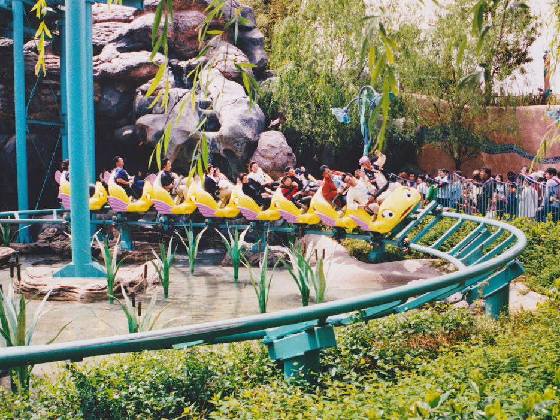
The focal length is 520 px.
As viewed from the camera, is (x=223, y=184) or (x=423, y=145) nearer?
(x=223, y=184)

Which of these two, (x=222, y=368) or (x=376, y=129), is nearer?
(x=222, y=368)

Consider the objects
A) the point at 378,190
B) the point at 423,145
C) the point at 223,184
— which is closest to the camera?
the point at 378,190

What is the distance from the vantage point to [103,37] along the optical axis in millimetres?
15309

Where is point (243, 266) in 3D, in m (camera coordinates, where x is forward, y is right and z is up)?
(9.63, -0.67, -1.04)

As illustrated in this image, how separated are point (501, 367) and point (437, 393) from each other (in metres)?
0.84

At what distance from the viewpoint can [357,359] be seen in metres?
2.95

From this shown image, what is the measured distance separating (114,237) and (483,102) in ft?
40.6

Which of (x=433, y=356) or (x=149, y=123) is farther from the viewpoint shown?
(x=149, y=123)

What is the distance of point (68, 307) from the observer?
607 centimetres

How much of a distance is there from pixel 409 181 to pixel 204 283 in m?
6.75

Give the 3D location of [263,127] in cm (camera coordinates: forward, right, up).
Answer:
(1410, -43, 223)

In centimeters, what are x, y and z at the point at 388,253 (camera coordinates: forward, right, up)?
(948, 197, -78)

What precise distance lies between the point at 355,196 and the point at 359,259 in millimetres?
1774

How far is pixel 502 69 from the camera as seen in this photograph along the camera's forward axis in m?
17.1

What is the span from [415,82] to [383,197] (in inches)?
403

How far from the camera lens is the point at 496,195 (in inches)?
438

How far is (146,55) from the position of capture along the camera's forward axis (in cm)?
1422

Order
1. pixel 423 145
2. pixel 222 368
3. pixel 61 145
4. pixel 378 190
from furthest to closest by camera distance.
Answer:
pixel 423 145 → pixel 61 145 → pixel 378 190 → pixel 222 368

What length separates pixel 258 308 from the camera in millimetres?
6339

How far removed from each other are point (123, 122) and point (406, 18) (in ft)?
31.7

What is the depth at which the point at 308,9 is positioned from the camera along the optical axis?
1604 cm

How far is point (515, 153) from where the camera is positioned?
17.9 meters
